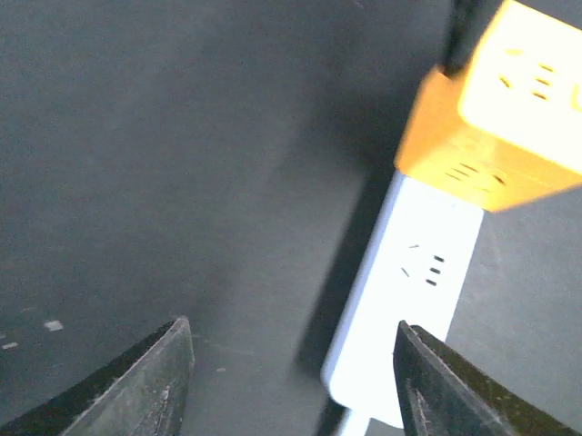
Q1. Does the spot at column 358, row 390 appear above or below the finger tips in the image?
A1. below

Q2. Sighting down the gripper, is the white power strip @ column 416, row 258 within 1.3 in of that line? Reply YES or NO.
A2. NO

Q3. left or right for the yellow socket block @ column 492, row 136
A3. right

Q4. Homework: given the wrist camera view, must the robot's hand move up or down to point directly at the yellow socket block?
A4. up

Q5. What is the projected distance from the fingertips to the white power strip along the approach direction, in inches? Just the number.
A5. 3.1

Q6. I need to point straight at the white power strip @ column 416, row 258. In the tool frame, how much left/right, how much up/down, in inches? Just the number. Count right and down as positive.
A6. (2.4, 0.8)

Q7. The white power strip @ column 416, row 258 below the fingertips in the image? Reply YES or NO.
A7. NO

